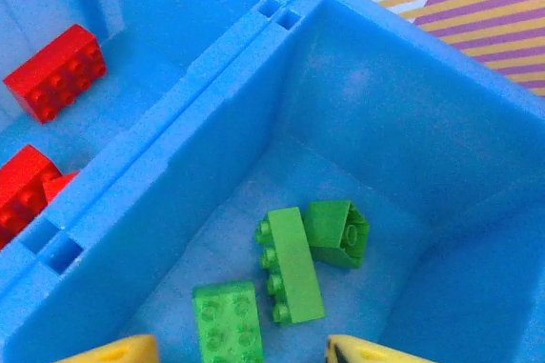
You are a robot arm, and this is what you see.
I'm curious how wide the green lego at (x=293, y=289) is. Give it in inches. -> 1.0 in.
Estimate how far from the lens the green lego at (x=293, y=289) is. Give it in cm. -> 20.0 cm.
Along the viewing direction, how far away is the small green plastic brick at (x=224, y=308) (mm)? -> 178 mm.
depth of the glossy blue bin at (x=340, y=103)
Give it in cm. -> 21.0 cm.
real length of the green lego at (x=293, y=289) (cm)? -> 6.2 cm.
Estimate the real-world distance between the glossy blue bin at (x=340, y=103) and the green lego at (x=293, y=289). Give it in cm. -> 10.7 cm.
